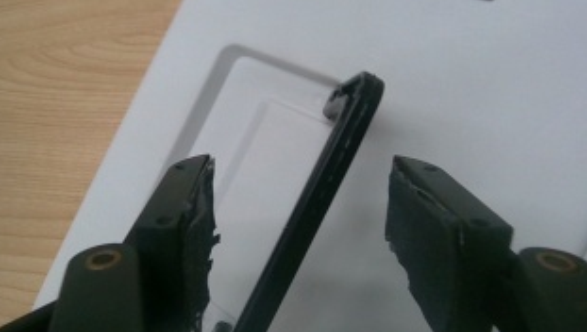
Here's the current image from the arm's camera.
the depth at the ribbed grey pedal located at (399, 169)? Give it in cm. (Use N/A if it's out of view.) N/A
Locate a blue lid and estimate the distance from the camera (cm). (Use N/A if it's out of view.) N/A
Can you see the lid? yep
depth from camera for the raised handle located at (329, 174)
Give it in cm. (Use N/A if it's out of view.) In camera coordinates, the raised handle located at (329, 174) has a depth of 10.6 centimetres.
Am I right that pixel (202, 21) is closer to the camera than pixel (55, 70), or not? yep
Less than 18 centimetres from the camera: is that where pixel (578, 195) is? yep
